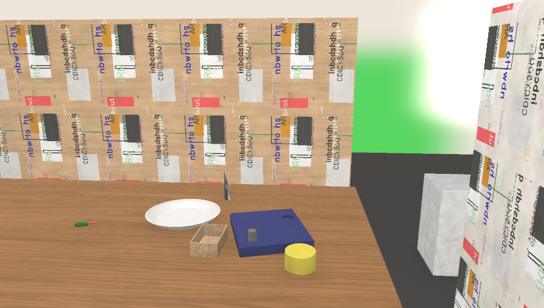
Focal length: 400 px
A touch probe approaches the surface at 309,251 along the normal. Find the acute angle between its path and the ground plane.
90 degrees.
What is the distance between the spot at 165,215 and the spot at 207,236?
14.8 cm.
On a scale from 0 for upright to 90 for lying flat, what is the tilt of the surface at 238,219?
90 degrees.
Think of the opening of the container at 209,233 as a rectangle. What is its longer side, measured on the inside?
7.8 cm.
